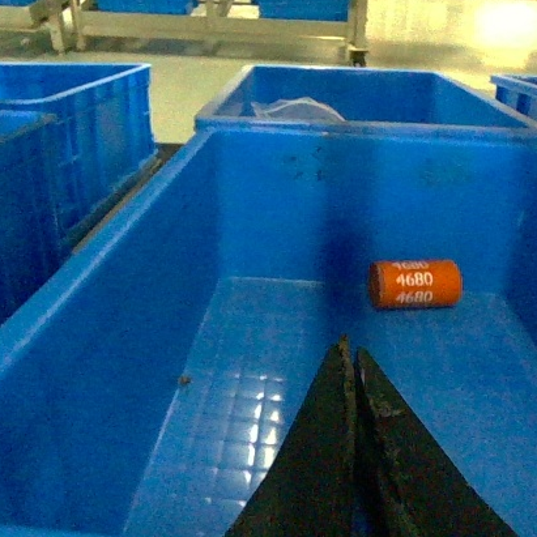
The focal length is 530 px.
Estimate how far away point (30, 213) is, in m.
0.485
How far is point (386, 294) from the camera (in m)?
0.474
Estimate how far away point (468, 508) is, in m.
0.063
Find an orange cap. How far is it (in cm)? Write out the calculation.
Pixel: (417, 285)
Endpoints: (370, 284), (461, 284)
Apparent size = 461 − 370 = 91 px
Real size ≈ 8.6 cm
Distance = focal length × real size ÷ apparent size = 530 × 8.6 ÷ 91 = 50.1 cm
